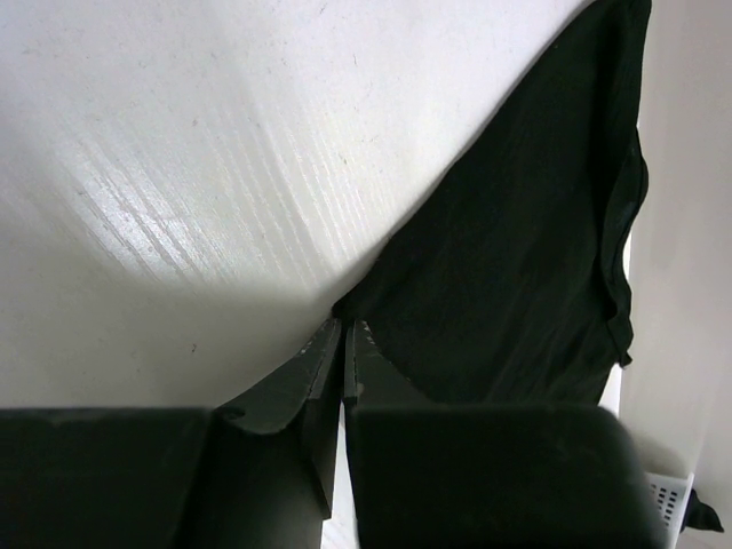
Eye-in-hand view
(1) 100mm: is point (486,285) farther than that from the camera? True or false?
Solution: true
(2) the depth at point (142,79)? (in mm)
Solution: 94mm
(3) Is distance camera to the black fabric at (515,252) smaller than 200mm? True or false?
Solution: false
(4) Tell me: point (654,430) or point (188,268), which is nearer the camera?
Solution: point (188,268)
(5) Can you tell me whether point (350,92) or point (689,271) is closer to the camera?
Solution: point (350,92)
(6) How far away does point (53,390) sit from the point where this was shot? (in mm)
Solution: 94mm
